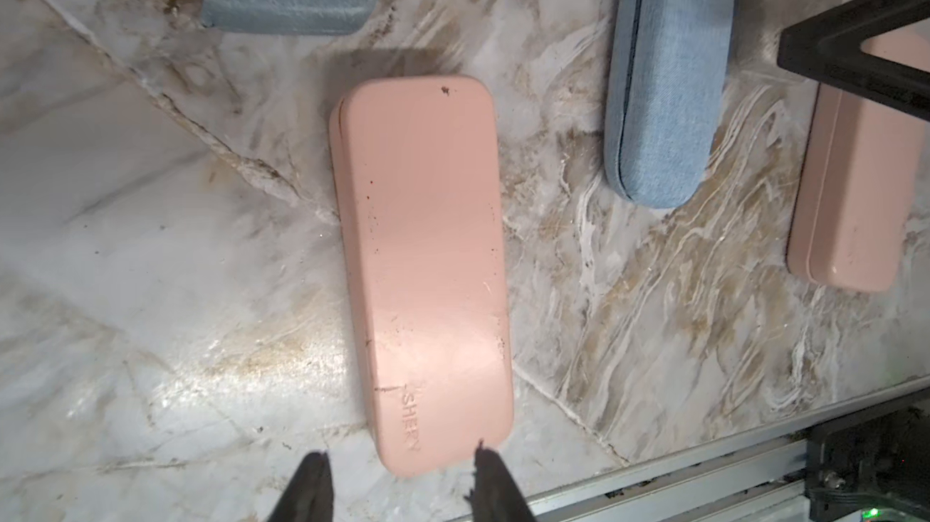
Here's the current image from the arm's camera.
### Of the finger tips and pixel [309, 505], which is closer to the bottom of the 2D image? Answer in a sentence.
Pixel [309, 505] is nearer the bottom of the 2D image than the finger tips.

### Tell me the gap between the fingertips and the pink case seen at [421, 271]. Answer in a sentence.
The Euclidean distance from the gripper fingertips to the pink case seen at [421, 271] is 10.7 cm.

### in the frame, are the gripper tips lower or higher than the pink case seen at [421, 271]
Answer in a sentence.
In the frame, the gripper tips appear lower than the pink case seen at [421, 271].

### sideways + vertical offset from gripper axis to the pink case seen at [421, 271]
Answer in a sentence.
The sideways and vertical offset from the gripper's axis to the pink case seen at [421, 271] is 0.7 cm right and 2.7 cm down.

